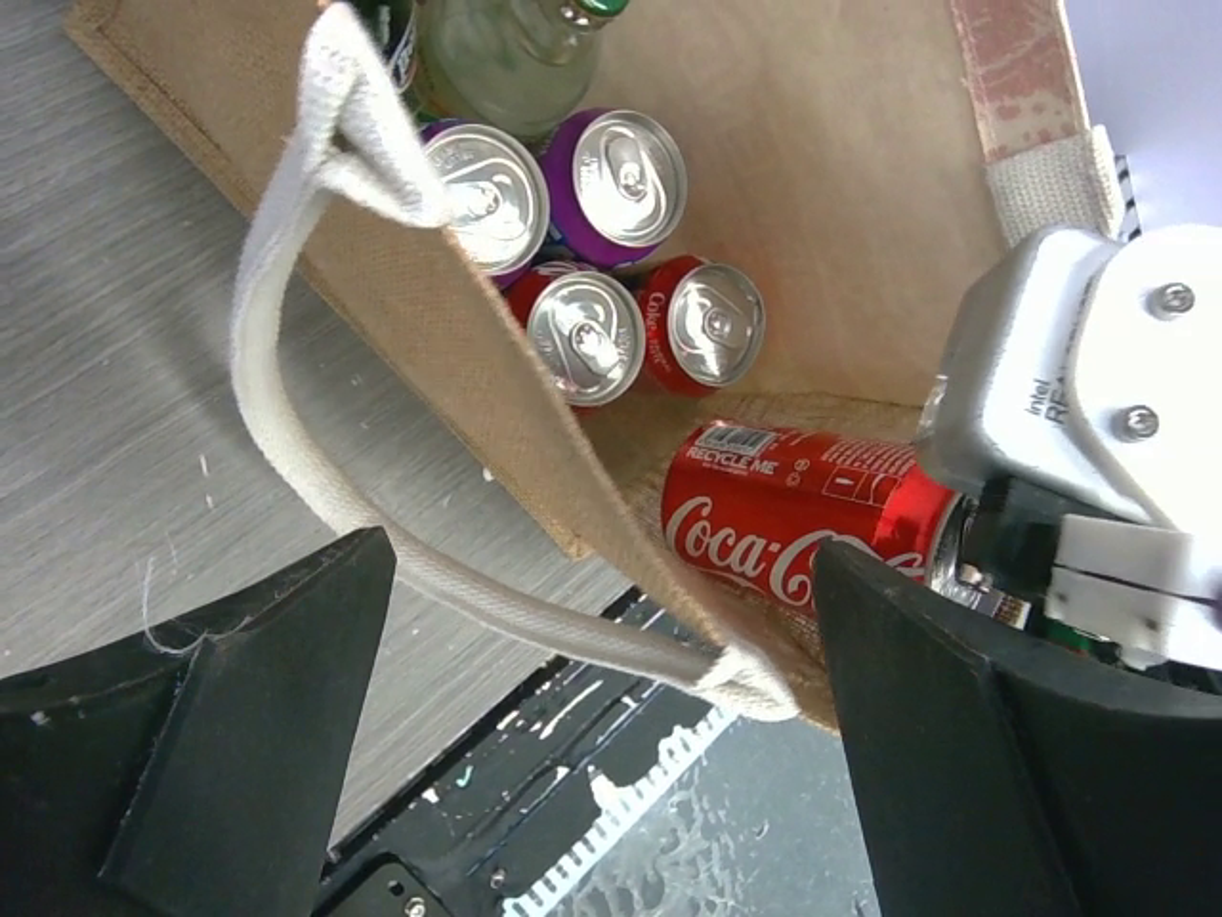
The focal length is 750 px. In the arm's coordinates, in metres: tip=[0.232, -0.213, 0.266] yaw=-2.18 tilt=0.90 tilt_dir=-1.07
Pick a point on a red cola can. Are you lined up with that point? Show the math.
Red cola can: at (583, 323)
Where the gripper would land if it went straight down: (351, 446)
Gap right in the picture ≈ 0.068 m
Gap up in the picture ≈ 0.056 m
Picture right, in the arm's axes = (cos(yaw), sin(yaw)) = (cos(-2.18), sin(-2.18)) = (-0.572, -0.820)
Picture up, in the arm's axes = (-sin(yaw), cos(yaw)) = (0.820, -0.572)
Move = gap right × picture right + gap up × picture up = 0.068 × (-0.572, -0.820) + 0.056 × (0.820, -0.572) = (0.007, -0.088) m
New position = tip + move = (0.232, -0.213) + (0.007, -0.088) = (0.239, -0.301) m
Length of the move = √(0.007² + (-0.088)²) = 0.088 m
Lined up (within 0.02 m)? 0.088 ≥ 0.02, so no
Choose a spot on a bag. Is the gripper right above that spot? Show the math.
Bag: at (821, 123)
Where the gripper would land if it went straight down: (351, 446)
Gap right in the picture ≈ 0.151 m
Gap up in the picture ≈ 0.136 m
Picture right, in the arm's axes = (cos(yaw), sin(yaw)) = (cos(-2.18), sin(-2.18)) = (-0.572, -0.820)
Picture up, in the arm's axes = (-sin(yaw), cos(yaw)) = (0.820, -0.572)
Move = gap right × picture right + gap up × picture up = 0.151 × (-0.572, -0.820) + 0.136 × (0.820, -0.572) = (0.025, -0.202) m
New position = tip + move = (0.232, -0.213) + (0.025, -0.202) = (0.257, -0.415) m
Length of the move = √(0.025² + (-0.202)²) = 0.204 m
Lined up (within 0.02 m)? 0.204 ≥ 0.02, so no
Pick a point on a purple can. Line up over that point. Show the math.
Purple can: at (613, 163)
Where the gripper would land if it went straight down: (351, 446)
Gap right in the picture ≈ 0.080 m
Gap up in the picture ≈ 0.119 m
Picture right, in the arm's axes = (cos(yaw), sin(yaw)) = (cos(-2.18), sin(-2.18)) = (-0.572, -0.820)
Picture up, in the arm's axes = (-sin(yaw), cos(yaw)) = (0.820, -0.572)
Move = gap right × picture right + gap up × picture up = 0.080 × (-0.572, -0.820) + 0.119 × (0.820, -0.572) = (0.052, -0.134) m
New position = tip + move = (0.232, -0.213) + (0.052, -0.134) = (0.284, -0.347) m
Length of the move = √(0.052² + (-0.134)²) = 0.144 m
Lined up before moving (within 0.02 m)? 0.144 ≥ 0.02, so no
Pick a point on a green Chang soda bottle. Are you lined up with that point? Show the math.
Green Chang soda bottle: at (506, 65)
Where the gripper would land if it went straight down: (351, 446)
Gap right in the picture ≈ 0.031 m
Gap up in the picture ≈ 0.144 m
Picture right, in the arm's axes = (cos(yaw), sin(yaw)) = (cos(-2.18), sin(-2.18)) = (-0.572, -0.820)
Picture up, in the arm's axes = (-sin(yaw), cos(yaw)) = (0.820, -0.572)
Move = gap right × picture right + gap up × picture up = 0.031 × (-0.572, -0.820) + 0.144 × (0.820, -0.572) = (0.100, -0.108) m
New position = tip + move = (0.232, -0.213) + (0.100, -0.108) = (0.332, -0.321) m
Length of the move = √(0.100² + (-0.108)²) = 0.147 m
Lined up (within 0.02 m)? 0.147 ≥ 0.02, so no
